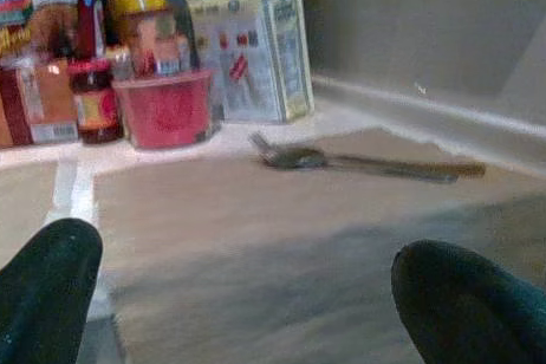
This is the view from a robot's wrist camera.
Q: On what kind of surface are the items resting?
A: The items are resting on a flat, light brown surface with whitish areas, beside a grey wall.
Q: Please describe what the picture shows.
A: The picture shows a fork and a spoon lying together on a light brown surface, with a reddish-pink tub, jars and boxes behind them and two dark gripper fingers in the foreground.
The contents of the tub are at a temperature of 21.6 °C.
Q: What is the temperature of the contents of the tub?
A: The contents of the tub are at 21.6 °C.
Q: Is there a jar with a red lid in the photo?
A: Yes, a jar with a red lid is visible.
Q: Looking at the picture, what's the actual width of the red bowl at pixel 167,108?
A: Roughly 10.8 centimetres.
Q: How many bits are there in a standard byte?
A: Eight bits
